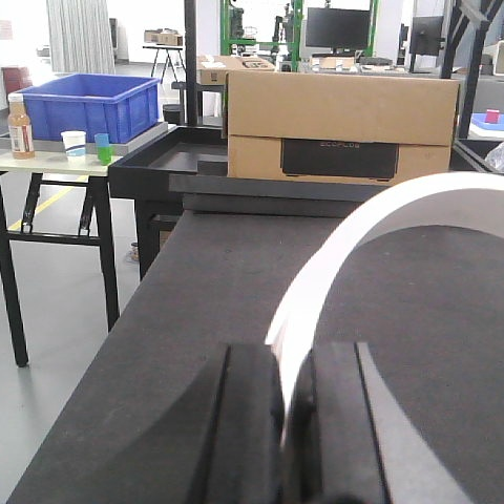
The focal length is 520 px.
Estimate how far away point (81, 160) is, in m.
1.611
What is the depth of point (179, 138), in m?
2.071
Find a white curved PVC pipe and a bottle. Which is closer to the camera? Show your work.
White curved PVC pipe: pixel (452, 205), depth ≈ 16.9 cm
Bottle: pixel (21, 126), depth ≈ 160.0 cm
Depths: 16.9 < 160.0
Closer to the camera: white curved PVC pipe
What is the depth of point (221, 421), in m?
0.080
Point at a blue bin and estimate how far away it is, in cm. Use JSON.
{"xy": [89, 105], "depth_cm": 166.3}
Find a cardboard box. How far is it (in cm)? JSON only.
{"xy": [341, 126], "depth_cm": 106.8}
